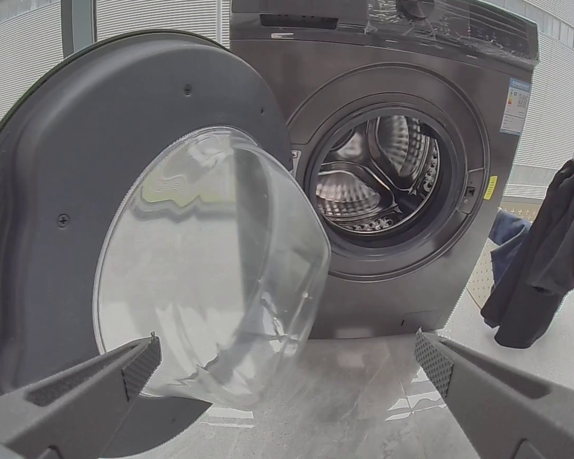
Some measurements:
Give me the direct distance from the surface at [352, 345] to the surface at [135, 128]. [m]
0.760

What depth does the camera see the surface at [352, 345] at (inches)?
29.1

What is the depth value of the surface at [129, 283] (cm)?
17.9

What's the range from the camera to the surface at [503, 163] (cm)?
47.5

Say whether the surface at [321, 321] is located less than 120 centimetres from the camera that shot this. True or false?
True

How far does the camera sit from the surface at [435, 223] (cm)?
55.4

